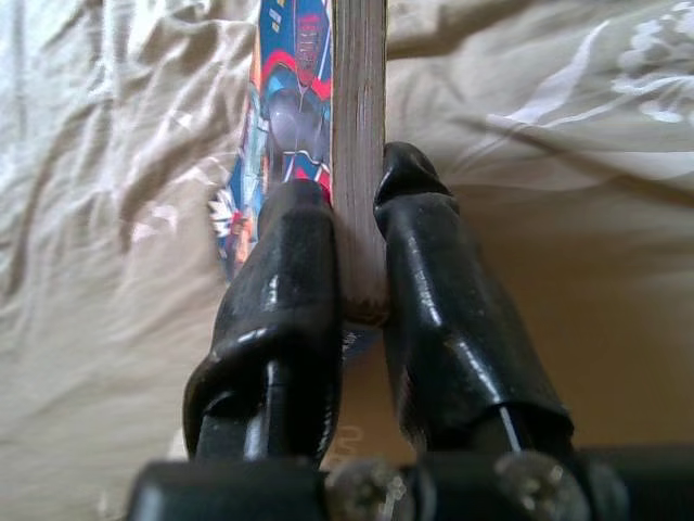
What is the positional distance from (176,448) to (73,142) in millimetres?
312

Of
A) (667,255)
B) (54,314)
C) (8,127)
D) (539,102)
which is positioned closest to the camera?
(667,255)

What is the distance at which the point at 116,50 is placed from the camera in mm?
397

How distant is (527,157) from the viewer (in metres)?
0.184

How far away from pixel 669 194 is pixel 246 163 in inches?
7.98

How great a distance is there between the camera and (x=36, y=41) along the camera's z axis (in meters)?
0.502

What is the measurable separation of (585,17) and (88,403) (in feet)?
1.300

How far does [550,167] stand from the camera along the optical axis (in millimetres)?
178

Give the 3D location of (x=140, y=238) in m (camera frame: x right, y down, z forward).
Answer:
(-0.155, -0.013, 0.330)

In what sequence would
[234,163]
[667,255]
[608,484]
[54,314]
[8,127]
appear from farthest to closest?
[8,127] > [54,314] > [234,163] > [667,255] > [608,484]

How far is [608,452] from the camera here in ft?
0.189

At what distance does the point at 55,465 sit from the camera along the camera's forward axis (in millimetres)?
343

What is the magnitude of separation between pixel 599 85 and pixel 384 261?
0.150 m

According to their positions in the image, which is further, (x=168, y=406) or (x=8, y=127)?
(x=8, y=127)

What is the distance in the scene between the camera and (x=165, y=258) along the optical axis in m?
0.309

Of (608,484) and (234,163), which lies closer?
(608,484)

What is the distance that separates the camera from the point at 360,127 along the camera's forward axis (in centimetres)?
8.5

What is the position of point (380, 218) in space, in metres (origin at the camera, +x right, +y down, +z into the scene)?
(0.007, -0.007, 0.079)

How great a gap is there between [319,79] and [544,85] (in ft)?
0.411

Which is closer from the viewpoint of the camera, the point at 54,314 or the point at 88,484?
the point at 88,484

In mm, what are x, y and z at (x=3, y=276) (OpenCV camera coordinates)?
(-350, 21, 446)

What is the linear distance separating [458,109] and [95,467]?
13.48 inches

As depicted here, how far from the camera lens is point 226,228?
0.916 ft
